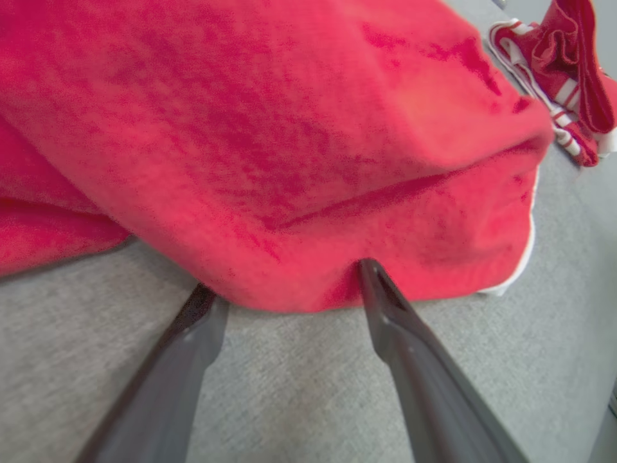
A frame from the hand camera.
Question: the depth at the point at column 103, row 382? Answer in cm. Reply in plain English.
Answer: Relative to the camera, the point at column 103, row 382 sits at a depth of 8.2 centimeters.

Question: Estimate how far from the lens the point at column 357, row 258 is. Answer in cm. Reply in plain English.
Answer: The estimated depth of the point at column 357, row 258 from the camera is 10.6 centimeters.

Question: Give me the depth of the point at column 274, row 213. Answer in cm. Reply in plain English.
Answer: Seen from the camera, the point at column 274, row 213 lies at a depth of 8.9 centimeters.

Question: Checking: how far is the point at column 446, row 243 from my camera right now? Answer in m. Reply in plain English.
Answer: The distance from the camera to the point at column 446, row 243 is 0.118 meters.

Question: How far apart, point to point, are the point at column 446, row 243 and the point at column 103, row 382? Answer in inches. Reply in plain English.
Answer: The point at column 446, row 243 and the point at column 103, row 382 sit about 4.7 inches from each other.

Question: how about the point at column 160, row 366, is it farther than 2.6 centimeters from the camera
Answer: Yes.

